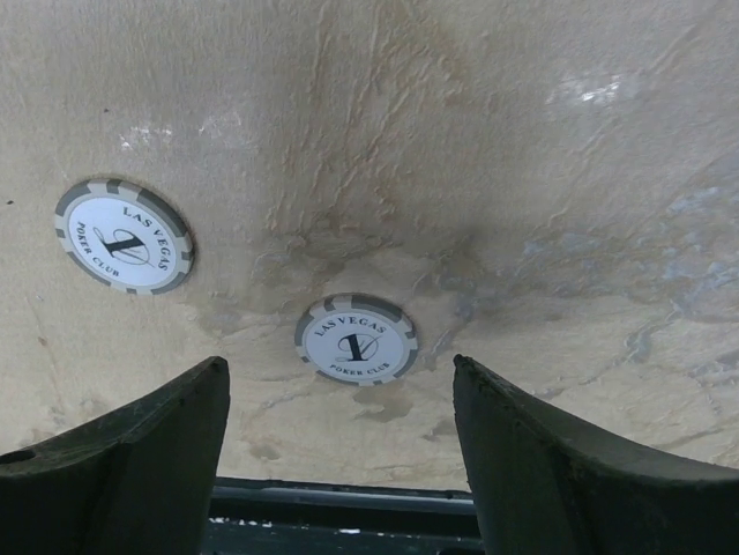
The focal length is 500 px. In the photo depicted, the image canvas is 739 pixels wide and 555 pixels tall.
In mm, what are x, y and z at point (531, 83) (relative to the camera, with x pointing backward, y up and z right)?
(-109, 41, 35)

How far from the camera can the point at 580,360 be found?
163 mm

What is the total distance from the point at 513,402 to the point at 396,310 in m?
0.06

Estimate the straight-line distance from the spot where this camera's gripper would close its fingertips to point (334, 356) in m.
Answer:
0.02

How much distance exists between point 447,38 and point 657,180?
0.200 ft

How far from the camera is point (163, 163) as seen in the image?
12.8 cm

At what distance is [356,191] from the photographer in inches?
5.09

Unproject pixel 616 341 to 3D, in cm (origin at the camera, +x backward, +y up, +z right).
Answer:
(-15.6, -2.0, 7.5)

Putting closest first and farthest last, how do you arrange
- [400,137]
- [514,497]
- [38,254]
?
[514,497]
[400,137]
[38,254]

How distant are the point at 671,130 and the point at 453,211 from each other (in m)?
0.05

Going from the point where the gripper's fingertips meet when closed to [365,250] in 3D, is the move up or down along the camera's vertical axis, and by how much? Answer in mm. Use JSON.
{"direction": "up", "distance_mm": 36}

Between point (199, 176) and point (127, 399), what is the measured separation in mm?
117

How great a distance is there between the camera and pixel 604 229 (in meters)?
0.13

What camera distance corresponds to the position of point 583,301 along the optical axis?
0.15 meters

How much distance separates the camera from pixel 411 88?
112 millimetres

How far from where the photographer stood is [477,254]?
139 millimetres

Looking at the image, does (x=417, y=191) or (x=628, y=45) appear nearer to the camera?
(x=628, y=45)

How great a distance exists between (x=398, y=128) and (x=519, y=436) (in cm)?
7.1

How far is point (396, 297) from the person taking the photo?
0.498ft

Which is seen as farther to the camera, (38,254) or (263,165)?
(38,254)

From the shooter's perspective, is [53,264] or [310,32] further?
[53,264]

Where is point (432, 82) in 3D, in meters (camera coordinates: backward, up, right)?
(-0.110, 0.042, 0.014)

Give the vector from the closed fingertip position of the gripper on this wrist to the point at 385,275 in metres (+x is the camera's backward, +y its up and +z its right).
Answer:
(0.001, 0.029, 0.013)

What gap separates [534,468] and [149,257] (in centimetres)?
11.7

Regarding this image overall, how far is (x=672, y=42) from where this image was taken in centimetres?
10.2

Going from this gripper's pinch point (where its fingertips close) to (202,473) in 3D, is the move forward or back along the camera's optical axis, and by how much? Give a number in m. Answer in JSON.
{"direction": "back", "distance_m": 0.031}

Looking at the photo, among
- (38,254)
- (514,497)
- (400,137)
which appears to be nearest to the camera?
(514,497)
